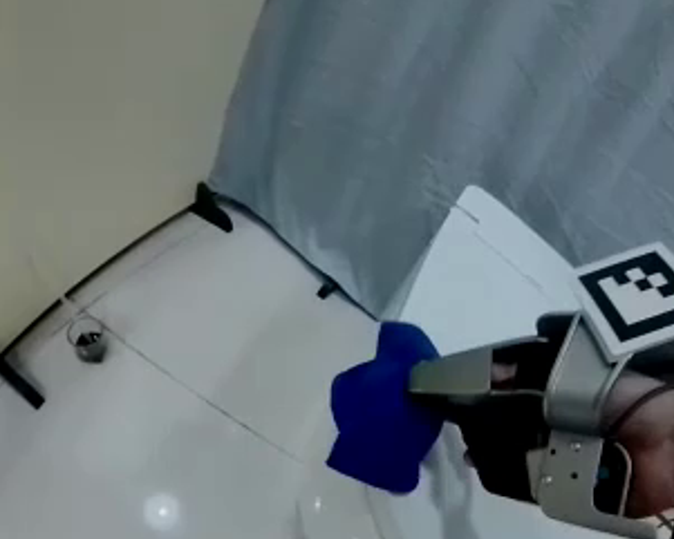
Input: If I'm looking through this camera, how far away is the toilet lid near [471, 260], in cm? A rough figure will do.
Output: Somewhere near 46 centimeters.
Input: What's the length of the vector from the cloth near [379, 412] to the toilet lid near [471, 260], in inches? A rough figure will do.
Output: Around 12 inches, point to point.
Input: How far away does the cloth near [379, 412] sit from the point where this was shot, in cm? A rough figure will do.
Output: 23 centimeters.
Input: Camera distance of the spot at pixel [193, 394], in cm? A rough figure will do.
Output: Its depth is about 65 centimeters.
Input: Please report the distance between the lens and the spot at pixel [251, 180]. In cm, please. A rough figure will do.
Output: 105 centimeters from the camera.
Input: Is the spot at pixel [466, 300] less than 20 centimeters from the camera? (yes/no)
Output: No
